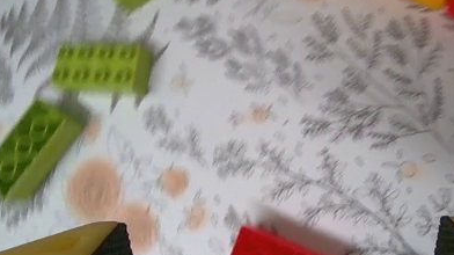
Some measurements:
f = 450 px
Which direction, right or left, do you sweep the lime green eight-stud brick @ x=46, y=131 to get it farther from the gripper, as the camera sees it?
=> left
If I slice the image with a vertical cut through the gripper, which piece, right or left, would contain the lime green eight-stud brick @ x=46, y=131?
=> left
